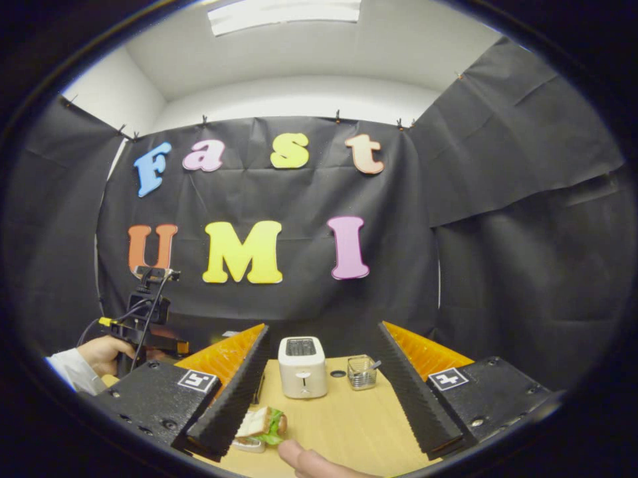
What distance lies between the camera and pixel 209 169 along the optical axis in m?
0.956

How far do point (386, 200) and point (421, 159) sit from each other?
0.396 meters

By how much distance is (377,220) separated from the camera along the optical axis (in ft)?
3.202

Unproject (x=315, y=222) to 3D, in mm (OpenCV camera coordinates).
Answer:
(-17, -84, 973)

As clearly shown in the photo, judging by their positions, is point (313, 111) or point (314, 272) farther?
point (313, 111)

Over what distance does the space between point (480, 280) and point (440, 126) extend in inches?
34.43

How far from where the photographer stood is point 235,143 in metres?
1.023

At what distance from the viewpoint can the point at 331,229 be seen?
962 millimetres

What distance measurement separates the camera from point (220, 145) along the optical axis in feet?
3.273

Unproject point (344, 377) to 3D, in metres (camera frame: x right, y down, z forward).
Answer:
(0.089, 0.529, 0.576)

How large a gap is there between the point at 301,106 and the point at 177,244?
120.3 cm

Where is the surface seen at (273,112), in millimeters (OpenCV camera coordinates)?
(-285, -918, 1118)

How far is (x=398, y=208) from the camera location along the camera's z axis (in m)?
1.018

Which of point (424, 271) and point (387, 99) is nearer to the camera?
point (424, 271)

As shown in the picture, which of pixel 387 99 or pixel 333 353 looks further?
pixel 387 99

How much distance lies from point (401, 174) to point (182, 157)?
1.222 meters

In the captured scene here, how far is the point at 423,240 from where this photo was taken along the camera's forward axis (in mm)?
972

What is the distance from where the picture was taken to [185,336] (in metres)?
0.735

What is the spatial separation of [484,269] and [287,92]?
1687mm

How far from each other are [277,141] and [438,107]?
0.939 meters

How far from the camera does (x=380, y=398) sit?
0.408 m
